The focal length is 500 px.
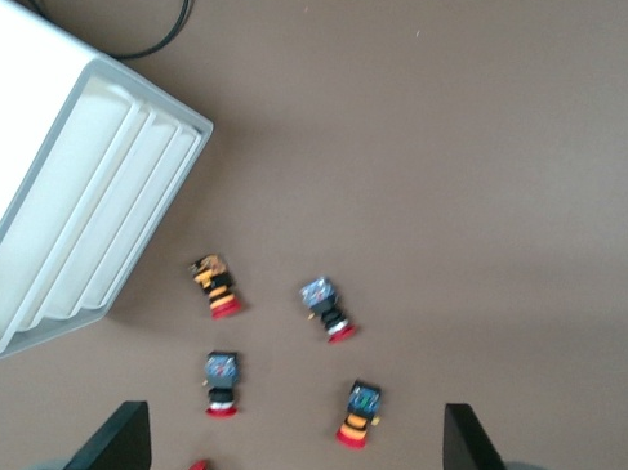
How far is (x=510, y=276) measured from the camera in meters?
0.602

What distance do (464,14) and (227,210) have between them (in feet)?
1.223

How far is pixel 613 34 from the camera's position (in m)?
0.581

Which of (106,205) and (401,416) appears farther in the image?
(401,416)

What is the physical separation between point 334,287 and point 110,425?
492 millimetres

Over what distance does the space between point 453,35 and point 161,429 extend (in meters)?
0.616

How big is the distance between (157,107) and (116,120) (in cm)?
6.2

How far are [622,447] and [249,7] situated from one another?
712mm

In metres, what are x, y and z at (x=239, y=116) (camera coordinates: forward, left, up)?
(0.625, 0.092, 0.147)

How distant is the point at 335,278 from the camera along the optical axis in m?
0.621

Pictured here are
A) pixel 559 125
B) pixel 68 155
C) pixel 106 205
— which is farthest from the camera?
pixel 559 125

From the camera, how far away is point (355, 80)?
2.001 ft

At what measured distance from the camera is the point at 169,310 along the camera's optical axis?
0.642m

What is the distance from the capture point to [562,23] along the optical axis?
1.921 feet

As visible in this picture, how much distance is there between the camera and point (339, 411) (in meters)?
0.626

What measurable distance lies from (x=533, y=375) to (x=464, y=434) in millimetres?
544

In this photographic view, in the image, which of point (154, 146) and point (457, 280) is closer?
point (154, 146)

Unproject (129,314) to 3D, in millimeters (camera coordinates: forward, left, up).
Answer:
(647, 237, -103)

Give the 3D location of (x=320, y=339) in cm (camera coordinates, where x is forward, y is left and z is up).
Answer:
(62.5, -0.8, -13.1)

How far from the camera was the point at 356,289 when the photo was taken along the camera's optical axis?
0.619m

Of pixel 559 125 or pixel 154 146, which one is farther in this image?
pixel 559 125

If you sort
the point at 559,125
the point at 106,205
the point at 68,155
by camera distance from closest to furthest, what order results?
the point at 68,155, the point at 106,205, the point at 559,125

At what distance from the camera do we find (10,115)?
0.353 metres
